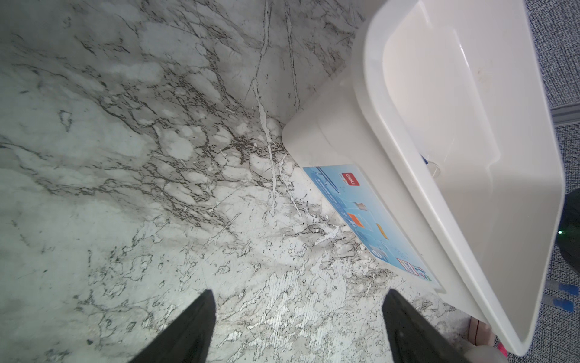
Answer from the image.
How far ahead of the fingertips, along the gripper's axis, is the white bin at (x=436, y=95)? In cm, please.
Close to 25.0 centimetres.

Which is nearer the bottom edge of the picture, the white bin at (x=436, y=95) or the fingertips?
The fingertips are nearer the bottom of the picture than the white bin at (x=436, y=95).

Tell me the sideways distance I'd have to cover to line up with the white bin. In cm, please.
Probably 20.0 centimetres right.

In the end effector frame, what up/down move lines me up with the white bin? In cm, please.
Shift 6.7 centimetres up to line up.

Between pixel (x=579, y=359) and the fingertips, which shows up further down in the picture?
In the picture, pixel (x=579, y=359) appears further down.

